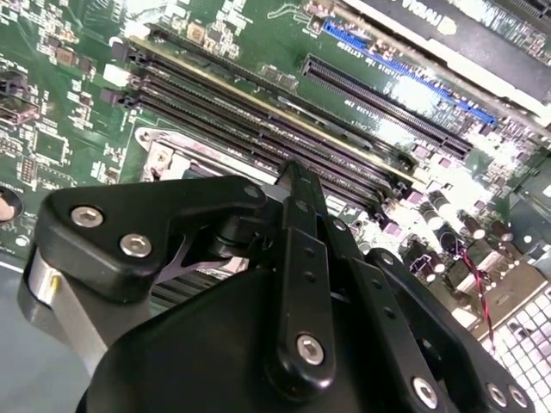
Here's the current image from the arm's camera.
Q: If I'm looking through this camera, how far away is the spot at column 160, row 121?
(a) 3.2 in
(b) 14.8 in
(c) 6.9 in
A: (c)
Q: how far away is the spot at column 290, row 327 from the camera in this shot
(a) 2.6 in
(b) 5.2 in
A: (a)
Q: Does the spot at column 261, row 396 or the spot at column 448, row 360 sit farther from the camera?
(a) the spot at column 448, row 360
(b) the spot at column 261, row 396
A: (a)
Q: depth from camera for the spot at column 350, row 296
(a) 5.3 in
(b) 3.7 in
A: (b)
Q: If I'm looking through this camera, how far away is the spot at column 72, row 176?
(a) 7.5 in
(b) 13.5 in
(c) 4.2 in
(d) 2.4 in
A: (a)
